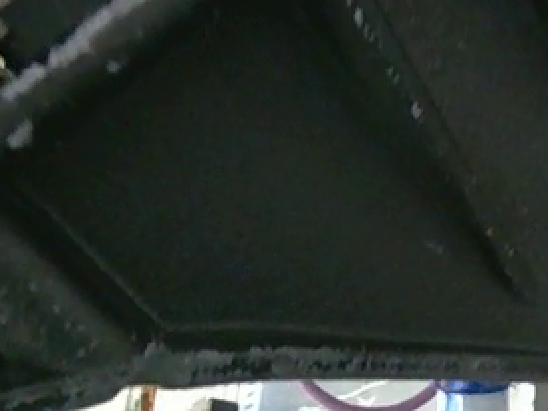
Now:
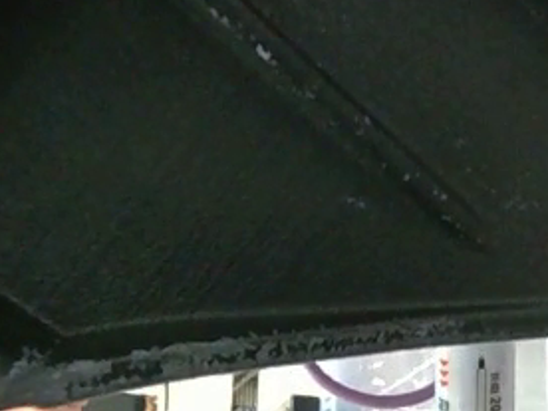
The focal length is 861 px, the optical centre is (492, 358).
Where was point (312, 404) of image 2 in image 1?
[229, 409]
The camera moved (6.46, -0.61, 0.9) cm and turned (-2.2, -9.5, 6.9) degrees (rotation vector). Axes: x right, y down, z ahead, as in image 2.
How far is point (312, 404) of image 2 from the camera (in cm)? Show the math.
In image 1: (229, 409)
Lens distortion: small
Corrected for the turn = (229, 409) rotated by (2.2, 9.5, -6.9) degrees = (385, 396)
Disparity in x = 385 - 312 = 73 px
Pixels from centre = 385 - 492 = -107 px
Depth = (focal length * move right - pixels from centre * move ahead) / disparity = (861 * 6.46 - (-107) * 0.9) / 73 = (5562.06 - (-96.3)) / 73 = 5658.36 / 73 = 77.5 cm
